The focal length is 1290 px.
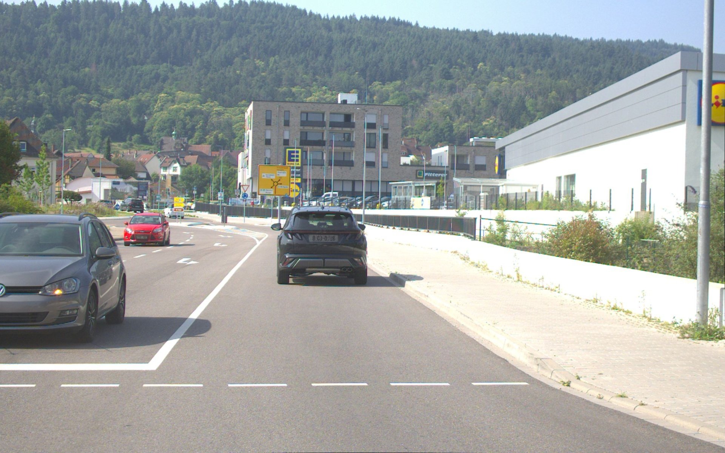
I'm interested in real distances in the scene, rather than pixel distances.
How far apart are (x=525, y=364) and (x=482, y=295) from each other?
8.52m

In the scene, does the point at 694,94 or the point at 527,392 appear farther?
the point at 694,94

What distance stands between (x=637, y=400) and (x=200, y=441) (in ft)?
12.4

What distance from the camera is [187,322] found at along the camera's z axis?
17412mm

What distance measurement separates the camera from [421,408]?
9922 mm

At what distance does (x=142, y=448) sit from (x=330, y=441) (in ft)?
3.98

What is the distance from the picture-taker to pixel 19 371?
11.9 meters

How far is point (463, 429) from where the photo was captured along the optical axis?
910 centimetres

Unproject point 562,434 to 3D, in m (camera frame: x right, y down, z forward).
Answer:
(1.37, 1.43, 8.79)

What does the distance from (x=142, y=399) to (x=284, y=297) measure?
12.1 metres

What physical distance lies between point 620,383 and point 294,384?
2.85m

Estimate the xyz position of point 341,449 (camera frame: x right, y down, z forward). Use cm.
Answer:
(-12, 143, 817)

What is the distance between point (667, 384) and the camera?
11.1m

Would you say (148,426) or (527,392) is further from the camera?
(527,392)

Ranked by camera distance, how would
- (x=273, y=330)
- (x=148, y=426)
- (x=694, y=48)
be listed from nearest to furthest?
(x=148, y=426), (x=273, y=330), (x=694, y=48)

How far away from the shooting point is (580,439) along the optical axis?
866cm

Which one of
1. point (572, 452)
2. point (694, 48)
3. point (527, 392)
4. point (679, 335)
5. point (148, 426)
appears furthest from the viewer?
point (694, 48)

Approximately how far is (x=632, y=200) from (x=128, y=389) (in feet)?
196

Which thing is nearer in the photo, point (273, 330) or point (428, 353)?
point (428, 353)

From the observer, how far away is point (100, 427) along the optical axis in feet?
29.4

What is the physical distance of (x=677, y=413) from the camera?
31.6 ft

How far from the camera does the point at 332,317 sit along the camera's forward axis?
18437mm

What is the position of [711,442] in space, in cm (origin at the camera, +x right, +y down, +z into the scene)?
(235, 147, 863)
